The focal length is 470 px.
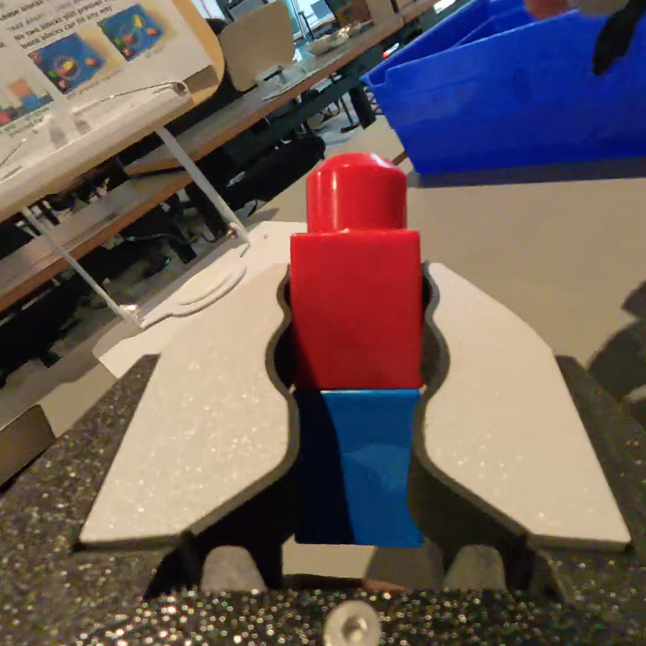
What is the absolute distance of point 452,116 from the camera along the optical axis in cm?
37.6

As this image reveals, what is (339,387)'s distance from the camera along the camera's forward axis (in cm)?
11.2

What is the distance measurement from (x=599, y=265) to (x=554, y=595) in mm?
230

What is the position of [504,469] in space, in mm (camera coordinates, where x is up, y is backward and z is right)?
(-22, -71, 28)

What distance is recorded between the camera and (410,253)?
0.356 ft

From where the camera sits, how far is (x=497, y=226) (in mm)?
321

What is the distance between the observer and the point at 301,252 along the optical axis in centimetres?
11.2

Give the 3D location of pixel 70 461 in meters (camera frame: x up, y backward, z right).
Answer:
(-0.021, -0.076, -0.038)

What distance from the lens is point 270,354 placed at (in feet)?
0.31

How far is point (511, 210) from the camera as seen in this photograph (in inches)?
12.91

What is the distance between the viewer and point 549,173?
341mm

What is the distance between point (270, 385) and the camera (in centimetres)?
8.8

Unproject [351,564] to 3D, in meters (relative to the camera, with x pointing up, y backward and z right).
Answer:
(-0.093, -0.185, 0.012)
